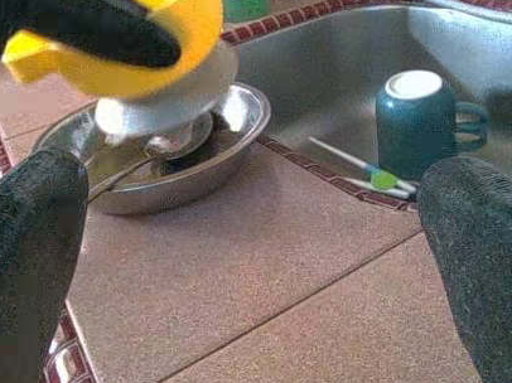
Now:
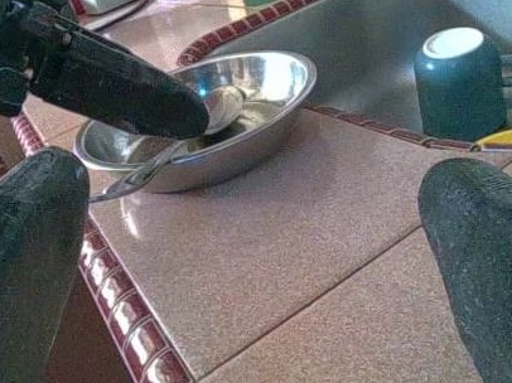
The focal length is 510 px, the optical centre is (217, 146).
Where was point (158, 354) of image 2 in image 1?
[78, 379]
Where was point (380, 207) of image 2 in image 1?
[306, 255]
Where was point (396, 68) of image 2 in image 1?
[361, 99]
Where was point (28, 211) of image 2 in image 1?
on the gripper
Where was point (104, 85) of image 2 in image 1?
moved
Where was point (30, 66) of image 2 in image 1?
moved
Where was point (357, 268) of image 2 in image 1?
[274, 315]
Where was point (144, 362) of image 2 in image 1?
out of view
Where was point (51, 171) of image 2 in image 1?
on the gripper
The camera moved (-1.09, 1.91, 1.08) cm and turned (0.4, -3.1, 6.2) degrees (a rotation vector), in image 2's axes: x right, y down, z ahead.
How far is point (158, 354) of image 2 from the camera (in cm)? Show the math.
Same point in image 1: (78, 379)
Lens distortion: small
With the camera's turn undone = (78, 379) rotated by (-0.4, 3.1, -6.2) degrees = (133, 393)
Parallax in y = 393 - 354 = 39 px
Pixels from centre = 393 - 146 = 247 px
Depth = (focal length × move down - pixels from centre × move ahead) / parallax = (510 × 1.91 - 247 × 1.08) / 39 = (974.1 - 266.76) / 39 = 707.34 / 39 = 18.1 cm
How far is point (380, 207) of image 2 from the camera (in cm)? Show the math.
Same point in image 1: (306, 255)
Lens distortion: small
With the camera's turn undone = (306, 255) rotated by (-0.4, 3.1, -6.2) degrees = (346, 248)
Parallax in y = 248 - 207 = 41 px
Pixels from centre = 248 - 146 = 102 px
Depth = (focal length × move down - pixels from centre × move ahead) / parallax = (510 × 1.91 - 102 × 1.08) / 41 = (974.1 - 110.16) / 41 = 863.94 / 41 = 21.1 cm
